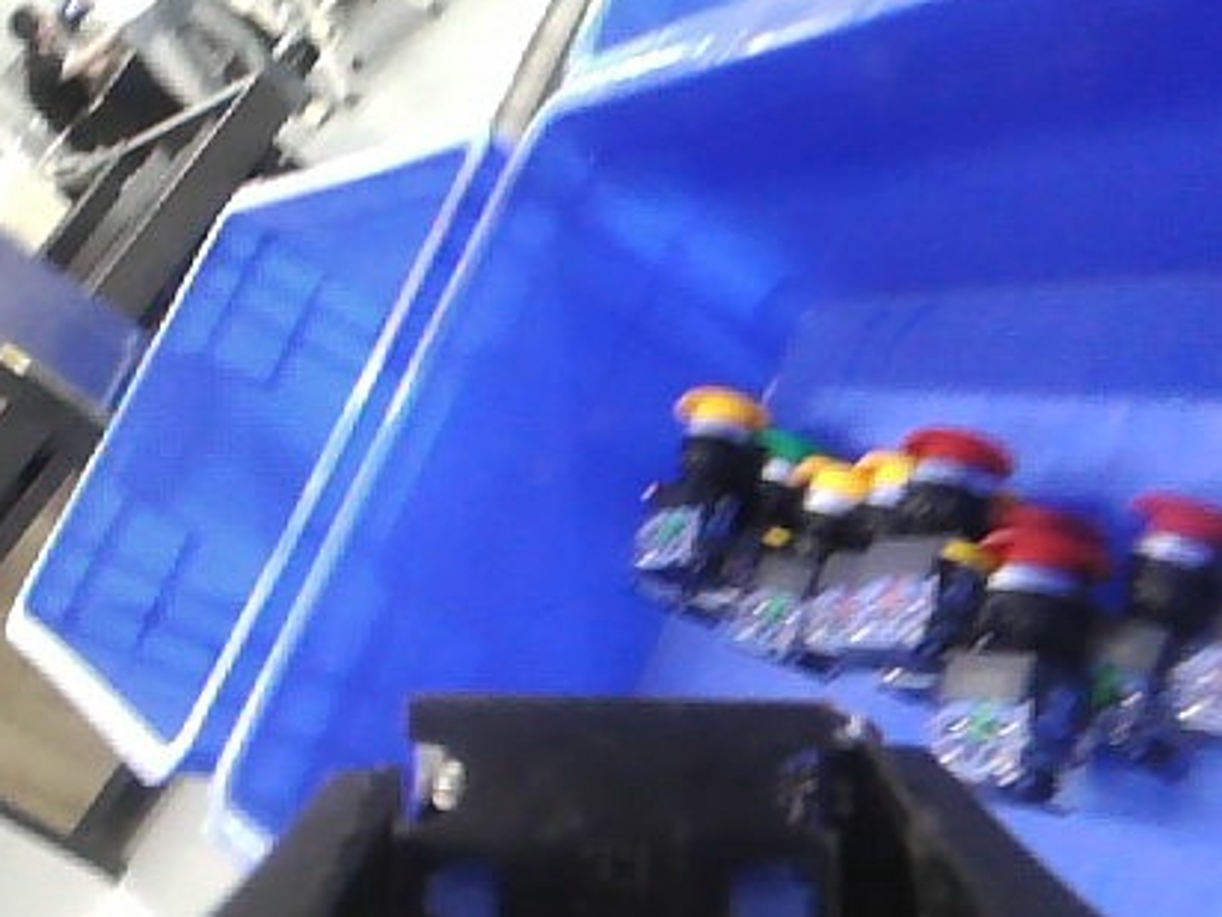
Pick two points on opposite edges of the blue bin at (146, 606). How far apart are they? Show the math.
Actual size ≈ 32.6 cm
Edge pixels: (96, 722), (368, 157)
Size in the image = √((368 − 96)² + (722 − 157)²) = 627 px
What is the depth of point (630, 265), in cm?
62.8
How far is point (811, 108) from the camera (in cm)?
49.9
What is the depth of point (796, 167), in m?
0.546
